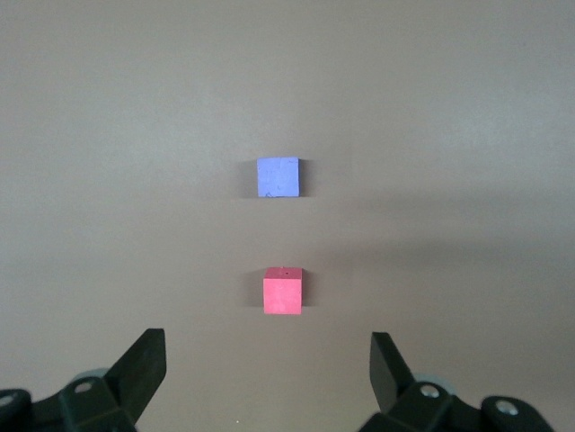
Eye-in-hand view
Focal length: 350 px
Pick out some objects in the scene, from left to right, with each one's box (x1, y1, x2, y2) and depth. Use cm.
blue cube: [257, 157, 299, 197], 52.5 cm
pink cube: [263, 267, 303, 314], 55.2 cm

